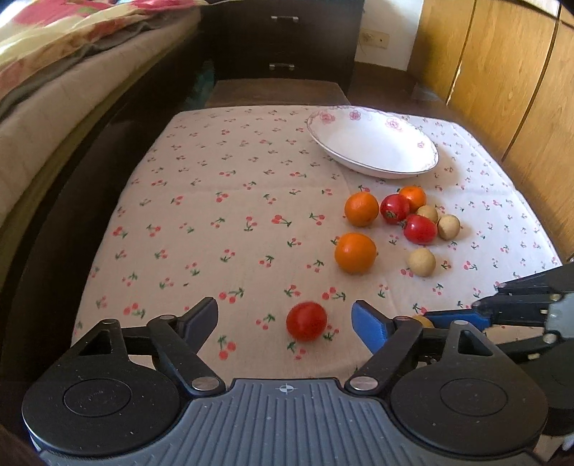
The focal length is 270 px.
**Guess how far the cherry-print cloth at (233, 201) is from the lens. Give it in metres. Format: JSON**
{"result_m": 0.273}

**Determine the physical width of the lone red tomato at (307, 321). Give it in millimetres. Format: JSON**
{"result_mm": 30}

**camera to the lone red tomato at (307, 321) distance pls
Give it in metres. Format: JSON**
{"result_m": 0.177}

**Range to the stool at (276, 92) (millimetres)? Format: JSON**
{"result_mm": 480}

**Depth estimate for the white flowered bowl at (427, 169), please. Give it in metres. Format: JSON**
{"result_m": 0.287}

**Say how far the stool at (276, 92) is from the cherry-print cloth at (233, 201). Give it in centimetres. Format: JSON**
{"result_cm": 33.3}

